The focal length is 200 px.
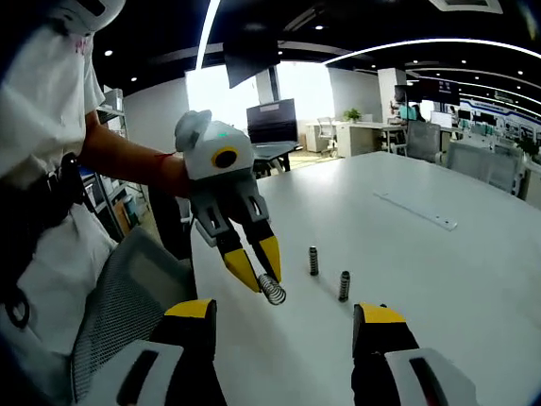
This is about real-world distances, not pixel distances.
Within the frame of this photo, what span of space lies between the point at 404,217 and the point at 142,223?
2.85 meters

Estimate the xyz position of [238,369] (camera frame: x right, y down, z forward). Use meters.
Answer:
(-0.045, 0.217, 0.193)

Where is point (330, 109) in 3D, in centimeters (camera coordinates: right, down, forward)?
(154.5, -246.2, 465.0)

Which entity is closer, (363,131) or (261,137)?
(261,137)

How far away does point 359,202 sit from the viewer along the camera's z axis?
0.56 metres

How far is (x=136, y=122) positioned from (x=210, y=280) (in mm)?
4214

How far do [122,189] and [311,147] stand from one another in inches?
156.40

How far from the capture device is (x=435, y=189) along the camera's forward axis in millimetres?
557

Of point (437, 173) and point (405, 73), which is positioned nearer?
point (437, 173)

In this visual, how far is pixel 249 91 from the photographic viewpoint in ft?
12.74

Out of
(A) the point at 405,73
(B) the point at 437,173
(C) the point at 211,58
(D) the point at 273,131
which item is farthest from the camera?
(A) the point at 405,73

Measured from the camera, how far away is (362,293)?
27.8 cm

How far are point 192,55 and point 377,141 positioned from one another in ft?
13.61

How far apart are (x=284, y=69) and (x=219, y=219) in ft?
16.37

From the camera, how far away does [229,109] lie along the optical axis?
3858 mm

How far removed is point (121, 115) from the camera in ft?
7.15

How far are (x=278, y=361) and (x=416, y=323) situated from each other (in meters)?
0.20

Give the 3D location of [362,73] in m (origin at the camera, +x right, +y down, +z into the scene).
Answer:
(2.649, -3.892, 4.581)

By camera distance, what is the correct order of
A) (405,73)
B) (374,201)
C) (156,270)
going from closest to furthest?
(156,270)
(374,201)
(405,73)

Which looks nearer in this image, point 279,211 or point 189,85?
point 279,211

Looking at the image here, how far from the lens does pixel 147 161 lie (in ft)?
0.85

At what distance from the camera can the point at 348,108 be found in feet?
15.68

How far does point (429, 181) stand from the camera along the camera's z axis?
62.1 centimetres
